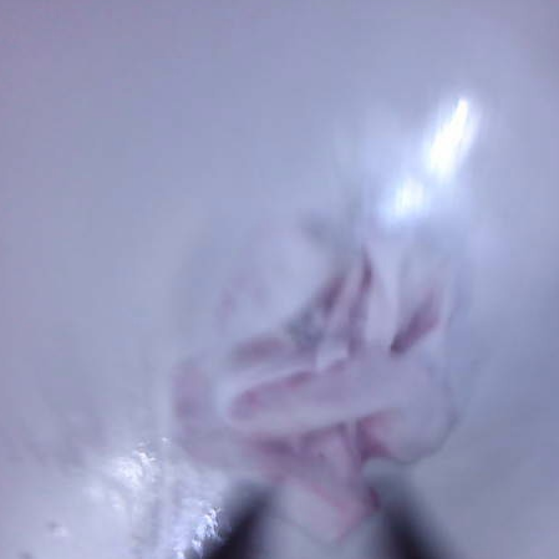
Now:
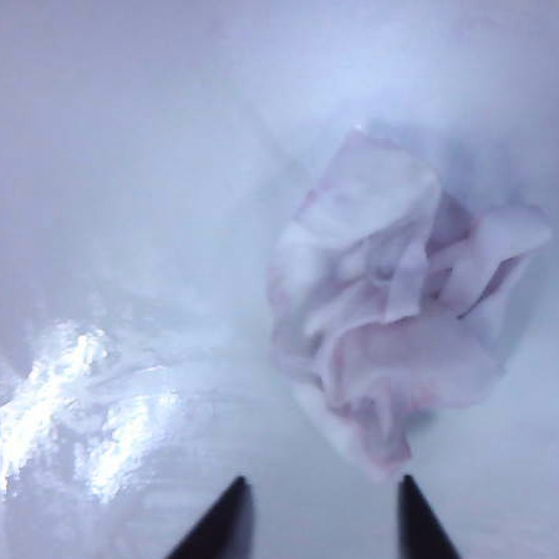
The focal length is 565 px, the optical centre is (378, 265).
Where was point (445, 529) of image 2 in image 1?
on the gripper
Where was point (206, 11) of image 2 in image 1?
out of view
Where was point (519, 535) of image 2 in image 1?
out of view
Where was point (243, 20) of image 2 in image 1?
out of view
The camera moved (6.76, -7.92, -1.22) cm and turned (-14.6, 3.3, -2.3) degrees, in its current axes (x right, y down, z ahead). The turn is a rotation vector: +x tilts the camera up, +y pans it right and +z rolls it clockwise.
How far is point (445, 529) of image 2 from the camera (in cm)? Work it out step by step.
In image 1: it moves with the camera, so can't triangulate
Estimated depth ~ 8.1 cm
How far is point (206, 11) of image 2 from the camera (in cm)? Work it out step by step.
In image 1: out of view, so can't triangulate
Estimated depth ~ 17.5 cm
